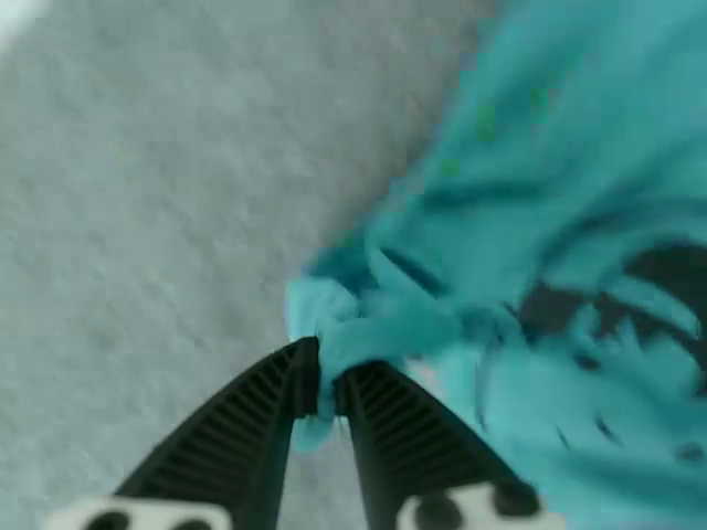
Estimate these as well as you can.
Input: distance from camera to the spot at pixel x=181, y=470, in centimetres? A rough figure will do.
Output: around 8 centimetres
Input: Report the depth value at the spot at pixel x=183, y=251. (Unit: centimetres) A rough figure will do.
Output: around 21 centimetres
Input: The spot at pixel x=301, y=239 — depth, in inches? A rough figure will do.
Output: around 8 inches
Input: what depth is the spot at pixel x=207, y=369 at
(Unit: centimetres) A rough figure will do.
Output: around 21 centimetres
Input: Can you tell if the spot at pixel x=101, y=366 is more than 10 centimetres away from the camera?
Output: yes
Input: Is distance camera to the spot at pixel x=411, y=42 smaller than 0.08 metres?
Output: no
